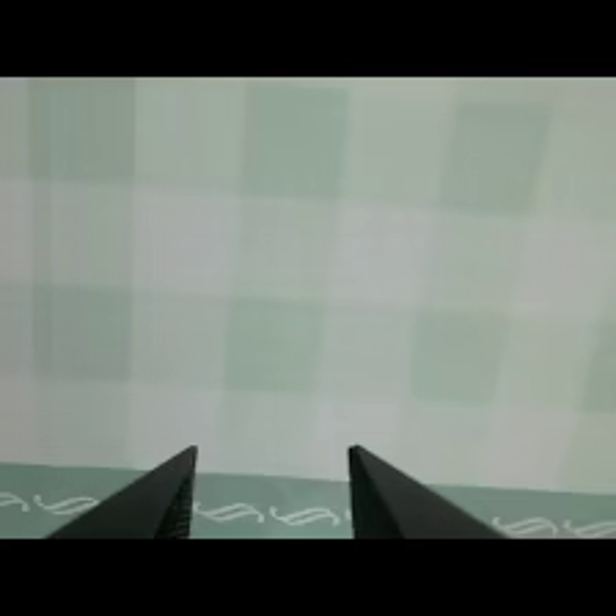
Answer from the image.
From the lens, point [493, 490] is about 0.311 m away.
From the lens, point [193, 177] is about 0.260 m away.
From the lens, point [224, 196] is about 0.263 m away.
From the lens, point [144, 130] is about 0.254 m away.
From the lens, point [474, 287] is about 0.281 m away.
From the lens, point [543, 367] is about 0.293 m away.
